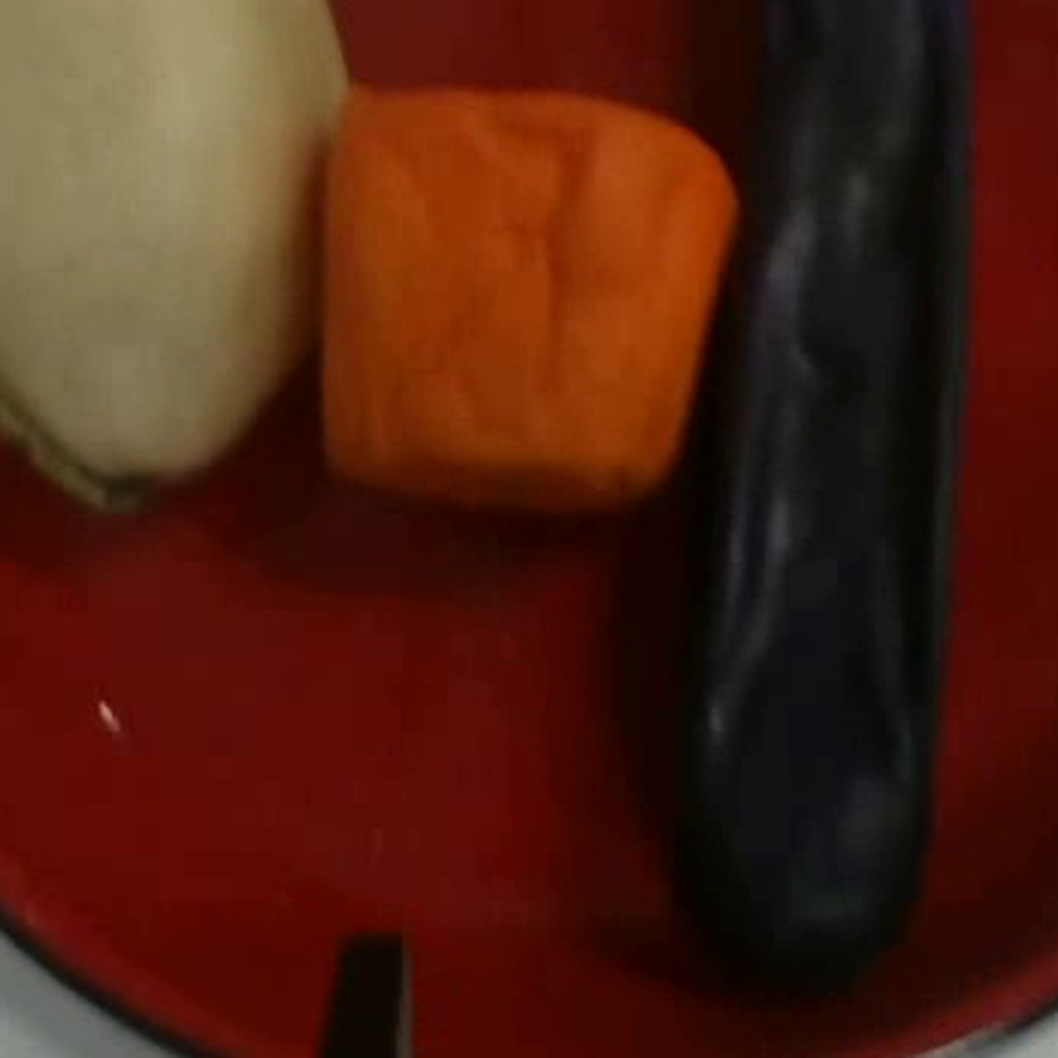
**Question:** Is the orange block at <521, 243> more than 90 millimeters in width? (yes/no)
**Answer:** No.

**Question:** For the red plate at <240, 726>, the stationary target, which direction must the orange block at <521, 243> be moved horizontally in the image?
**Answer:** left

**Question:** Is the red plate at <240, 726> to the right of the purple eggplant or to the left of it, in the image?
**Answer:** left

